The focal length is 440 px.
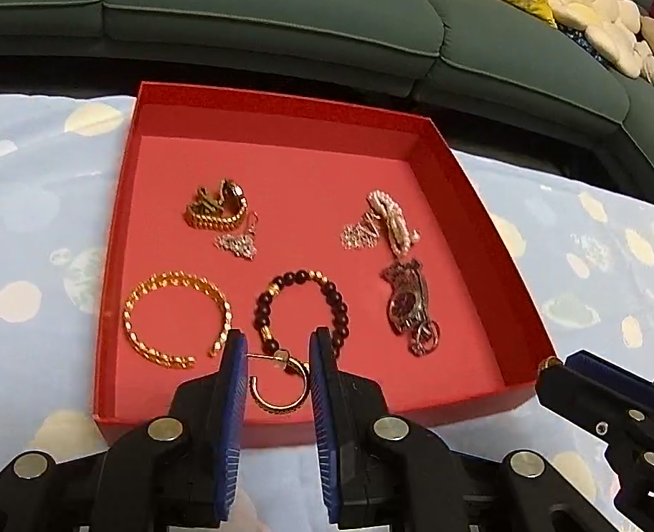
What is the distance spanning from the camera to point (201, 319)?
0.237 meters

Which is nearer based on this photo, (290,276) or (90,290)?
(90,290)

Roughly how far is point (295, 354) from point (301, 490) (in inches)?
3.00

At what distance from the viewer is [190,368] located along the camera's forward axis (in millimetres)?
218

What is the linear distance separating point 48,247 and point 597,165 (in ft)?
4.838

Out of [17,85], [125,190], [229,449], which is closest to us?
[229,449]

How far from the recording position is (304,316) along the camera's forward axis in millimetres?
262

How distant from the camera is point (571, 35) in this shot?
3.677ft

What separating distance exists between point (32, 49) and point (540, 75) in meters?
1.158

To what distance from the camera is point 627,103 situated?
3.436ft

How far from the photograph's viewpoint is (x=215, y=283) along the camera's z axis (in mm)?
256

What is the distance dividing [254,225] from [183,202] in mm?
50

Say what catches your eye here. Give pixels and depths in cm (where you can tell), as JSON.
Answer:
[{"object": "gold cuff bracelet", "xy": [173, 322]}, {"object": "gold watch band", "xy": [216, 207]}, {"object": "dark bead bracelet", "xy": [302, 309]}, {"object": "gold hoop earring", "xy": [278, 393]}, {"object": "metal watch", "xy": [410, 309], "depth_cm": 27.0}, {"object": "red tray", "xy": [482, 223], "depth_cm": 30.1}]

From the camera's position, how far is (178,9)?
0.688 meters

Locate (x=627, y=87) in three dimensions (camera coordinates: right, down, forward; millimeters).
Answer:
(968, -533, 1088)

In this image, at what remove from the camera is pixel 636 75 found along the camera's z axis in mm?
1157

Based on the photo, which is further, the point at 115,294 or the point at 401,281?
the point at 401,281

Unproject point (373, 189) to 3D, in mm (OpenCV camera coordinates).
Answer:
(38, -61, 354)
